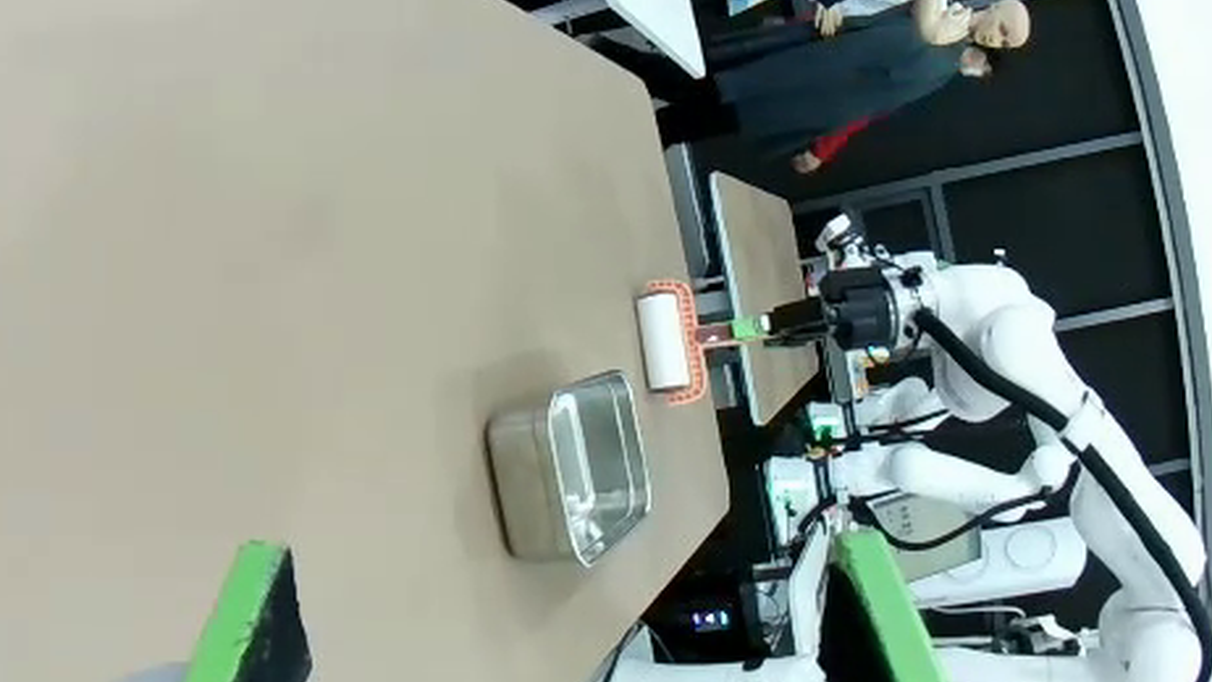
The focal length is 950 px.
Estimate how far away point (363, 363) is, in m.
0.542
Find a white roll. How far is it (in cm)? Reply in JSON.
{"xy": [654, 310], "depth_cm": 102.8}
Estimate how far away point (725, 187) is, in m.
2.185
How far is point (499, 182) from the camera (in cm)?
76.4
